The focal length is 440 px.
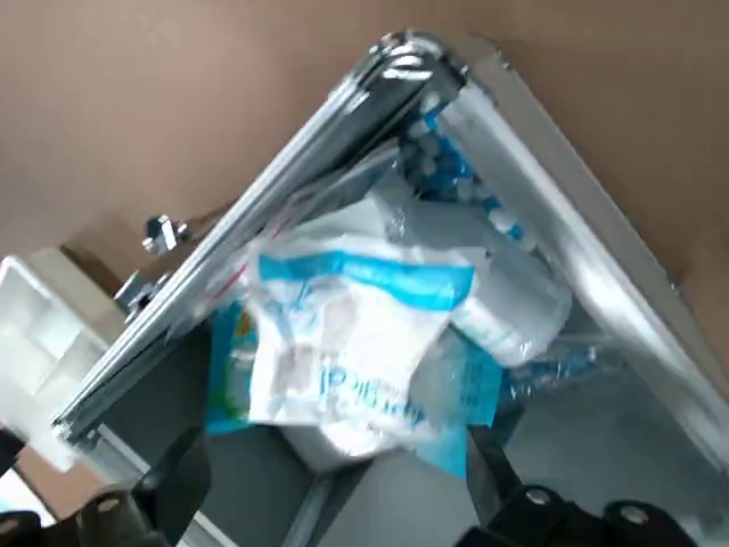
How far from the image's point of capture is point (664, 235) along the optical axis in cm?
19.8

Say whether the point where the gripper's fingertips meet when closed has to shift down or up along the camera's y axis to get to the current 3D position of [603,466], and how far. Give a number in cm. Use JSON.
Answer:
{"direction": "down", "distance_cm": 1.8}

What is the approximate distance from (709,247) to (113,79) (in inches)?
12.71

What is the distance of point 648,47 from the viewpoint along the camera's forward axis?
0.17 metres

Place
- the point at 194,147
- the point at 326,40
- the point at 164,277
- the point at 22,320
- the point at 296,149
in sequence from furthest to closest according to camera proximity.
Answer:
the point at 22,320
the point at 194,147
the point at 326,40
the point at 164,277
the point at 296,149

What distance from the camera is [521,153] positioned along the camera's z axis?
9.1cm

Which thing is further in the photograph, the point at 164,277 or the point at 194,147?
the point at 194,147

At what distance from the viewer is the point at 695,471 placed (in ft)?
0.46

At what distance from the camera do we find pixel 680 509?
136 mm

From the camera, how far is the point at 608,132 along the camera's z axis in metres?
0.19

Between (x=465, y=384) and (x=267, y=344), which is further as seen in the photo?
(x=465, y=384)

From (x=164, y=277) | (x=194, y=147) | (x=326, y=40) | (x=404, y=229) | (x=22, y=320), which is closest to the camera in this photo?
(x=164, y=277)

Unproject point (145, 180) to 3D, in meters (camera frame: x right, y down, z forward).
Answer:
(-0.142, -0.061, 0.282)

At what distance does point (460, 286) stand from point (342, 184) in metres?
0.06

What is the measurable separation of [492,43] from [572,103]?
42 millimetres

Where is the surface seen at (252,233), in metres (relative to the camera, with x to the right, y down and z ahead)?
(-0.036, -0.013, 0.139)

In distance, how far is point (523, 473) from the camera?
191 mm

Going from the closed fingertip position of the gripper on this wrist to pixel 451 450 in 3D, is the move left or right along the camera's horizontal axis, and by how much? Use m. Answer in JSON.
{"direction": "right", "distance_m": 0.051}

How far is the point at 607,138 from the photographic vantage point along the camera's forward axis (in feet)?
0.62

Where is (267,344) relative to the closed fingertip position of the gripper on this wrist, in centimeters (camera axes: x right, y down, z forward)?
(-3.5, -2.4, 4.0)

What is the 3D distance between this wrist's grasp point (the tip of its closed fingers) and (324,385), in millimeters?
46

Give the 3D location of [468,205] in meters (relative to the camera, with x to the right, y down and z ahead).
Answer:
(0.045, -0.031, 0.195)

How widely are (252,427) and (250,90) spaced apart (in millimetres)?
202

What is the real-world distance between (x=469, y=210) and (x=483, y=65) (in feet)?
0.27

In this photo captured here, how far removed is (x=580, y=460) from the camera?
0.577 ft

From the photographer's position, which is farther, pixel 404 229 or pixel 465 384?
pixel 465 384

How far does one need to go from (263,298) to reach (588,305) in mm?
128
